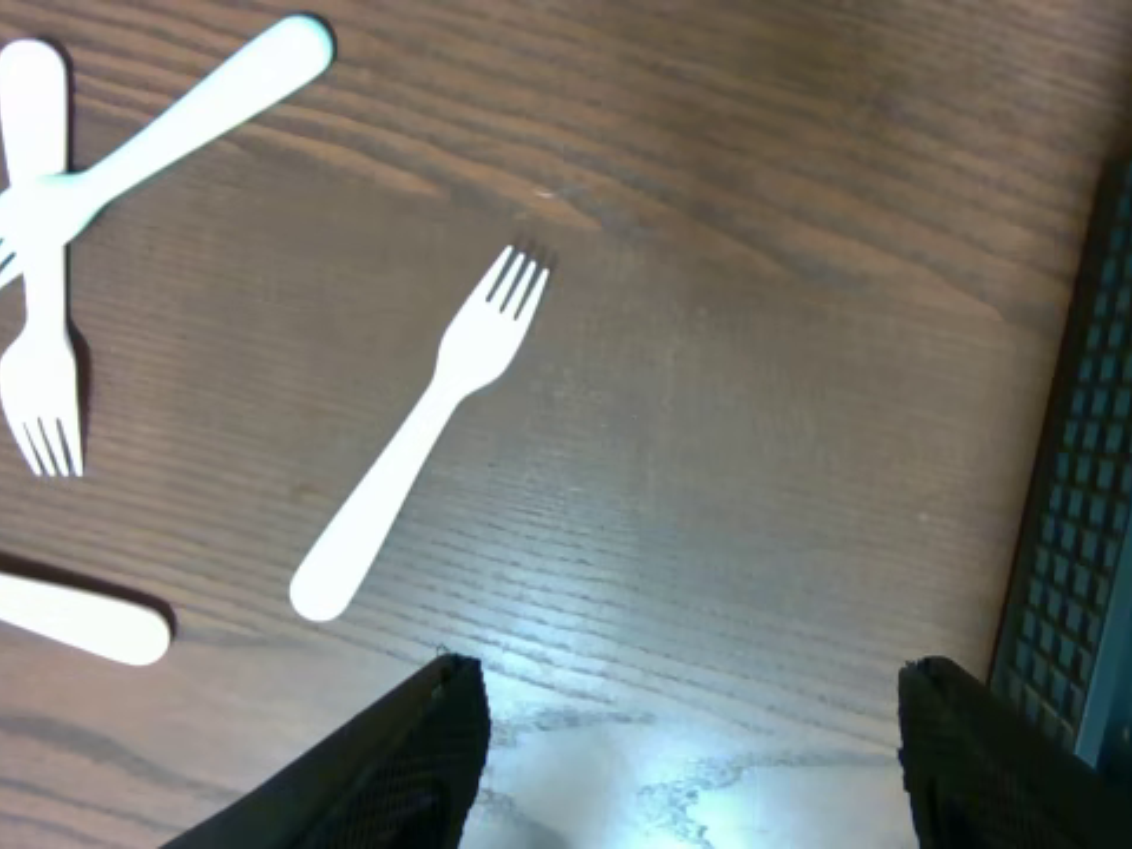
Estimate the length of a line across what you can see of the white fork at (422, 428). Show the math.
Actual span ≈ 16.2 cm
Opposite edges: (300, 611), (534, 262)
Apparent span = √((534 − 300)² + (611 − 262)²) = 420 px
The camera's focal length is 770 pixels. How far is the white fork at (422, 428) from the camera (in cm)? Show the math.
Depth = focal length × actual span ÷ apparent span = 770 × 16.2 ÷ 420 = 29.7 cm
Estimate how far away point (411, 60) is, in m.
0.29
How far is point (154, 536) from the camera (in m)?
0.29
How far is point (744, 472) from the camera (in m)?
0.30
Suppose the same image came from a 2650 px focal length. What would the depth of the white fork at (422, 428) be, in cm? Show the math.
Depth = focal length × actual span ÷ apparent span = 2650 × 16.2 ÷ 420 = 102.2 cm
